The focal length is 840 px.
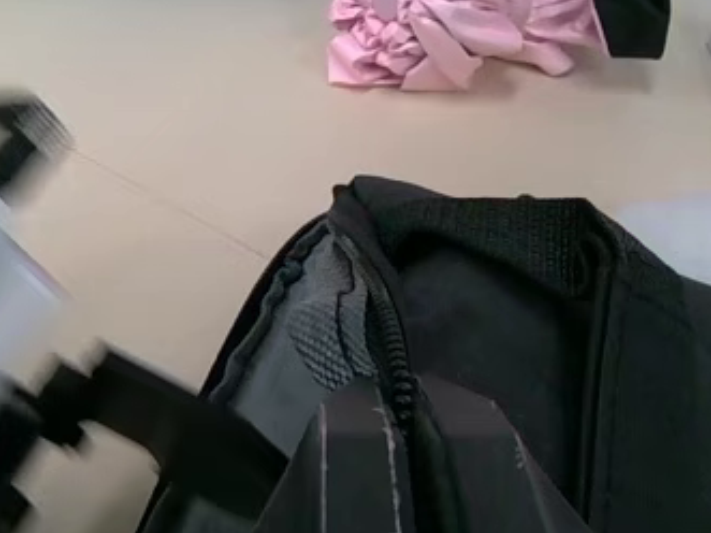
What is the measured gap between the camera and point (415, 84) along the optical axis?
0.419 metres

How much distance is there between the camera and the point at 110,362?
20.6cm

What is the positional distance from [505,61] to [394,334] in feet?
1.236

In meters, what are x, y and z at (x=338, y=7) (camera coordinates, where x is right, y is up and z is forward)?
(-0.009, 0.125, 0.417)

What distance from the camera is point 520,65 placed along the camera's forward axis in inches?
17.97

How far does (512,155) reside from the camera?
0.394 metres

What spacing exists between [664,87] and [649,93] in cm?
1.2

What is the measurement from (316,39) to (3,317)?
0.326 m

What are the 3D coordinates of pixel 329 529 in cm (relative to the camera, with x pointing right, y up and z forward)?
(-0.2, -2.0, 6.4)

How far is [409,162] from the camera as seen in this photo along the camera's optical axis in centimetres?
38.0

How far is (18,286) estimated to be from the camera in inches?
5.90

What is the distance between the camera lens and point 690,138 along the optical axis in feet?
1.401

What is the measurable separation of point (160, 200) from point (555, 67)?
22.1 cm

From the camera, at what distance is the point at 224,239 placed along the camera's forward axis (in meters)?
0.330

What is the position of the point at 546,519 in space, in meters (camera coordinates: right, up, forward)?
(0.015, -0.020, 0.067)

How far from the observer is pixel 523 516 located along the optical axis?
0.067 meters

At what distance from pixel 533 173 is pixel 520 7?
0.291ft

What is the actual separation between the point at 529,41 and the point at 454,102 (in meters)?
0.052
